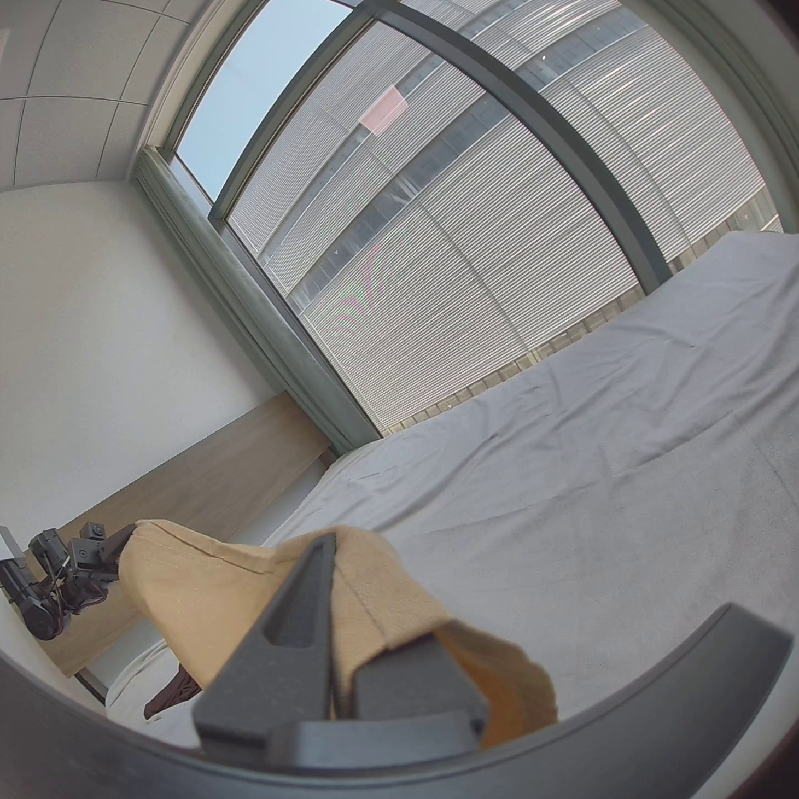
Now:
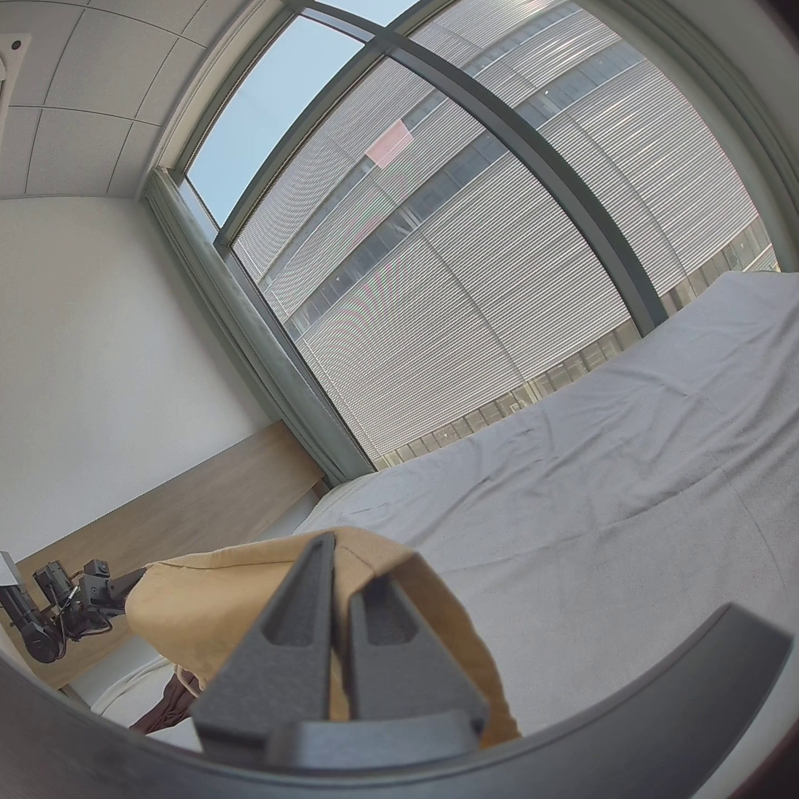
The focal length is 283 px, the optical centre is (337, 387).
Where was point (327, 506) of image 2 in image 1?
[335, 474]
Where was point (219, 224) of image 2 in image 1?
[212, 198]
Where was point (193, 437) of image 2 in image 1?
[198, 412]
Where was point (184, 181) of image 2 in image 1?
[174, 159]
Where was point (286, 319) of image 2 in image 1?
[286, 294]
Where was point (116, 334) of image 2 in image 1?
[114, 314]
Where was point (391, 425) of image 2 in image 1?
[398, 396]
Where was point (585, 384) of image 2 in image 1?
[591, 342]
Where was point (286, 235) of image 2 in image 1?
[281, 205]
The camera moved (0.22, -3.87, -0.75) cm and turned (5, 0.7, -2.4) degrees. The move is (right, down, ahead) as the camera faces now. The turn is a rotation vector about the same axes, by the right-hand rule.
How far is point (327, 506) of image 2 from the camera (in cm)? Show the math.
Same point in image 1: (335, 474)
Lens distortion: small
Corrected for the turn = (335, 474) rotated by (-5, -0.7, 2.4) degrees = (327, 502)
Parallax in y = 502 - 506 = -4 px, too small to triangulate
Estimated depth ≈ 124.7 cm
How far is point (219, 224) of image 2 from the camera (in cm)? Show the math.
Same point in image 1: (212, 198)
Lens distortion: too large to triangulate
Estimated depth ≈ 167.8 cm
